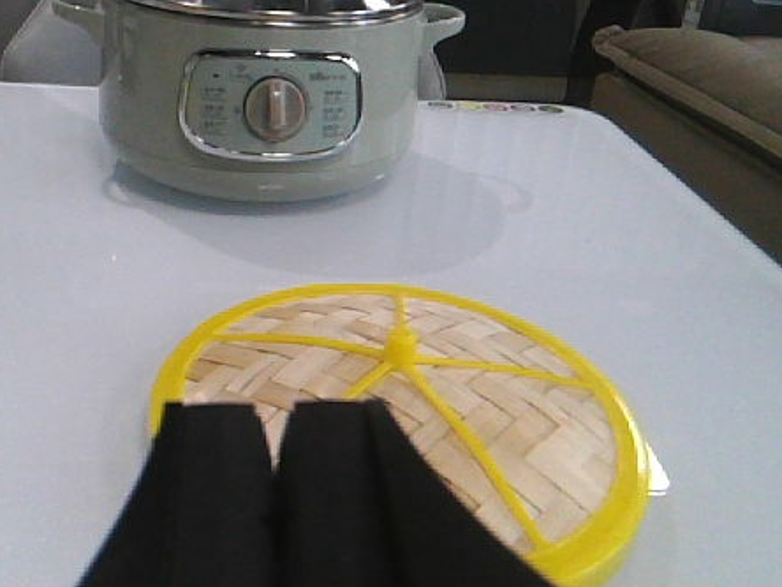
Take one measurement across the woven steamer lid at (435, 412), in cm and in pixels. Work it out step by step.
Physical size ≈ 21.6 cm
Edges: (206, 322), (647, 496)
Size in the image = √((647 − 206)² + (496 − 322)²) = 474 px
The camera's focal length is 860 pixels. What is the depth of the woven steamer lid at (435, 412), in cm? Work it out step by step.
Distance = focal length × physical size ÷ size in the image = 860 × 21.6 ÷ 474 = 39.2 cm
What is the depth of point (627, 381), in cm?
46.1
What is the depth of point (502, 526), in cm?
32.2
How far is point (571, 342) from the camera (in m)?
0.492
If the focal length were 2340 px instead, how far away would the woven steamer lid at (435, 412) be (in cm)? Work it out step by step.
Distance = focal length × physical size ÷ size in the image = 2340 × 21.6 ÷ 474 = 106.6 cm
